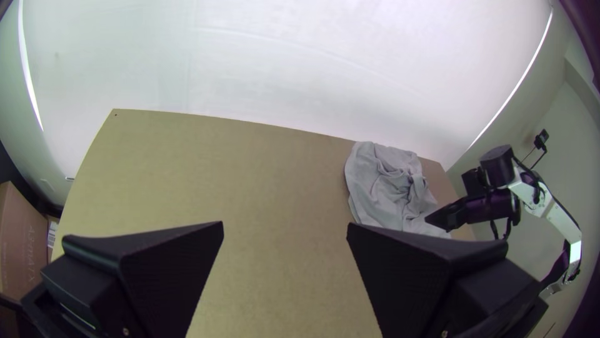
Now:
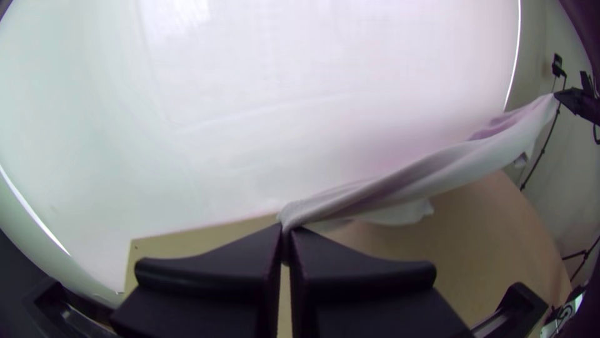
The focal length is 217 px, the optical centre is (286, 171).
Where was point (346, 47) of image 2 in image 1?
[360, 19]
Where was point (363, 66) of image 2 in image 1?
[366, 37]
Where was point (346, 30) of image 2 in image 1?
[365, 8]
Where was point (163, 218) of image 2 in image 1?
[153, 93]
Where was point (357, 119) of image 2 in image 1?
[345, 73]
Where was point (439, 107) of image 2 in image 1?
[413, 101]
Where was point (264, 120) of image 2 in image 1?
[278, 40]
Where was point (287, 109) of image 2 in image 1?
[298, 40]
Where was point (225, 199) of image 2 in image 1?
[215, 93]
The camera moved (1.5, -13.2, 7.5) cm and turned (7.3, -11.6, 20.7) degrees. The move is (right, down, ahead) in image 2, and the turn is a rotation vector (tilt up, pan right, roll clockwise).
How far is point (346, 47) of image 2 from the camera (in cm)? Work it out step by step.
In image 1: (360, 19)
Lens distortion: too large to triangulate
Depth: about 31.6 cm
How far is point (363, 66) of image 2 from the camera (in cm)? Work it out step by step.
In image 1: (366, 37)
Lens distortion: too large to triangulate
Depth: about 34.5 cm
